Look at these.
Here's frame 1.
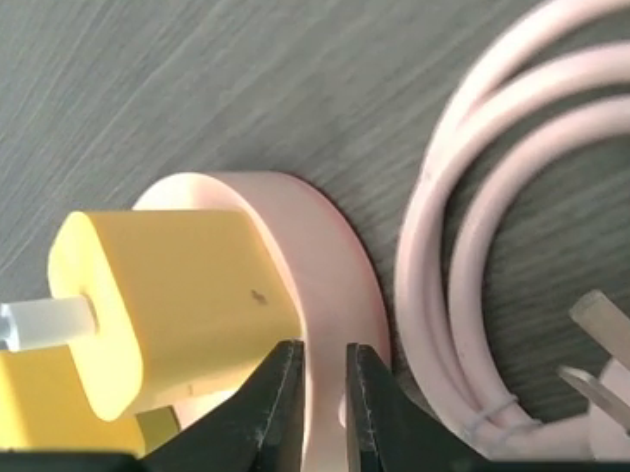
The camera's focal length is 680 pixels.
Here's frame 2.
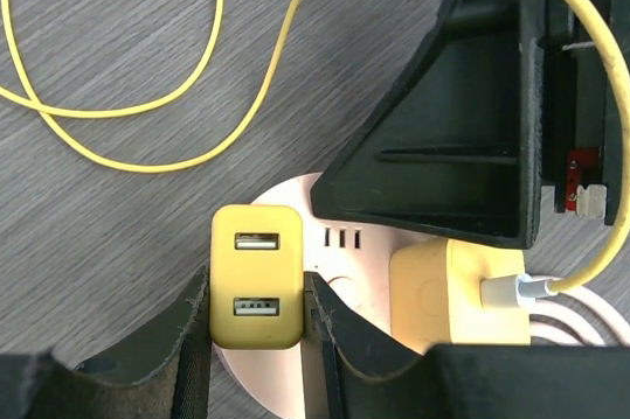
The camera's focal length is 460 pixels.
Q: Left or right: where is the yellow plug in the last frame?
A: Right.
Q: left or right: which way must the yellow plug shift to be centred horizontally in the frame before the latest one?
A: Right.
